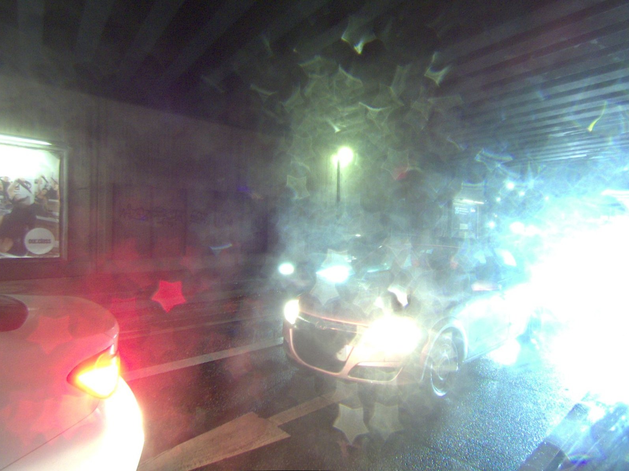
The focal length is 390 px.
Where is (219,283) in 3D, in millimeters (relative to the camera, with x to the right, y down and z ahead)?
(-2276, 1125, 9255)

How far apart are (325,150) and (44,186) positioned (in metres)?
10.2

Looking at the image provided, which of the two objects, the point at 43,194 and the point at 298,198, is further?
the point at 298,198

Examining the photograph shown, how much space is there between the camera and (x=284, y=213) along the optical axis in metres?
14.6

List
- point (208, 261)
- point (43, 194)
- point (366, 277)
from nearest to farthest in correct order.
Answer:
point (366, 277), point (43, 194), point (208, 261)

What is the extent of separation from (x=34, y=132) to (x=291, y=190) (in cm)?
832

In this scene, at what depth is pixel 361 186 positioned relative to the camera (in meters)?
17.9

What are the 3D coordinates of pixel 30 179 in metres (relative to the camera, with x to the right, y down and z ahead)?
(-6.67, -1.27, 8.78)

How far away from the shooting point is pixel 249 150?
13.3 m

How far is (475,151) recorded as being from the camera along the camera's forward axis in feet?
64.2

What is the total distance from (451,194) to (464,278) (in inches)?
840

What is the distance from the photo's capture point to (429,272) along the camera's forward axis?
5.34 meters

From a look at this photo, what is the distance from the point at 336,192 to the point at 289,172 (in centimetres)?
272

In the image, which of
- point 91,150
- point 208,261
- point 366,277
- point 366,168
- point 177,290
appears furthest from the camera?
point 366,168

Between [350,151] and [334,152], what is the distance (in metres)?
3.42

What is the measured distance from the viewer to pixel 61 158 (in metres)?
9.19

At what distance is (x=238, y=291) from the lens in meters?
8.82

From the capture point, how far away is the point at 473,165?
23.8 meters

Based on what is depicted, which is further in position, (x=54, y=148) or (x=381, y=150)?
(x=381, y=150)

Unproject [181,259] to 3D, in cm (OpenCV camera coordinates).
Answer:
(-405, 71, 1169)

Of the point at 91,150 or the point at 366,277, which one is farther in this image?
the point at 91,150

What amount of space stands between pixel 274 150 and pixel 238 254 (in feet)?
12.8

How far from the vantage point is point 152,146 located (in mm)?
10946
